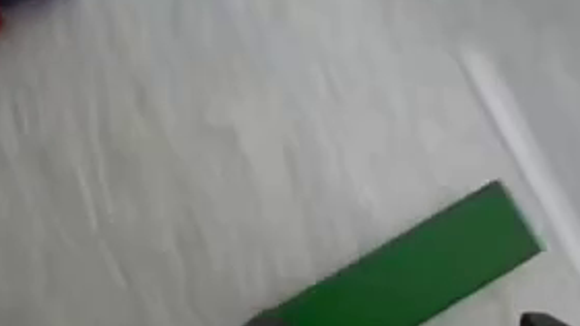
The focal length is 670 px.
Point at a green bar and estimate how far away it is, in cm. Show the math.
Pixel: (469, 244)
Opposite edges: (386, 247), (429, 317)
Apparent span = √((429 − 386)² + (317 − 247)²) = 82 px
True span ≈ 2.3 cm
Depth = focal length × true span / apparent span = 670 × 2.3 / 82 = 18.8 cm
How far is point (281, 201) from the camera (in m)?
0.202
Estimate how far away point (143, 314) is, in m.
0.196
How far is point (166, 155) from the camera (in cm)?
20.3
